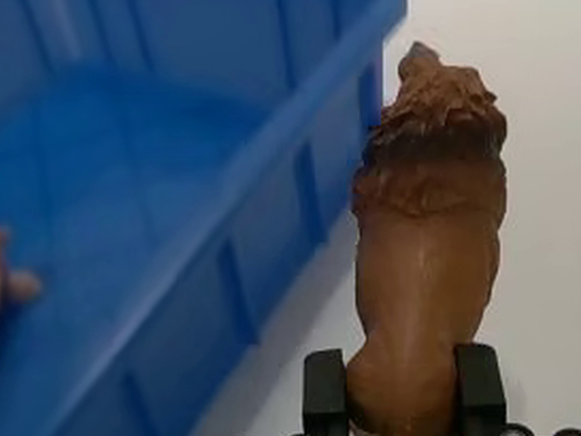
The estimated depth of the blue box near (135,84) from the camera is 380 millimetres.
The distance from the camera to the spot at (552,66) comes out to 371 millimetres.
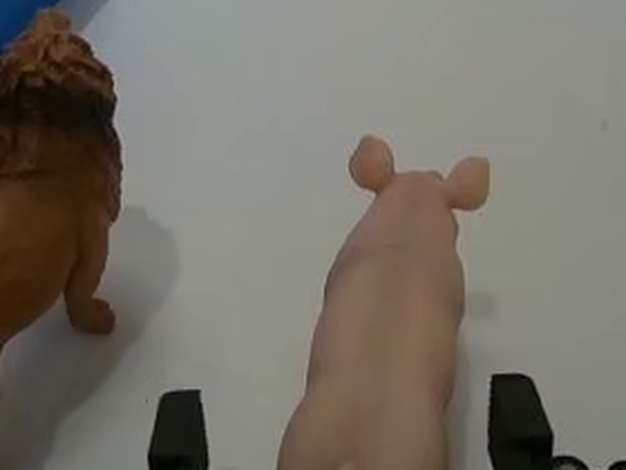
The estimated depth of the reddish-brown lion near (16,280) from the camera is 174 millimetres.
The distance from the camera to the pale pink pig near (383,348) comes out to 162 millimetres.
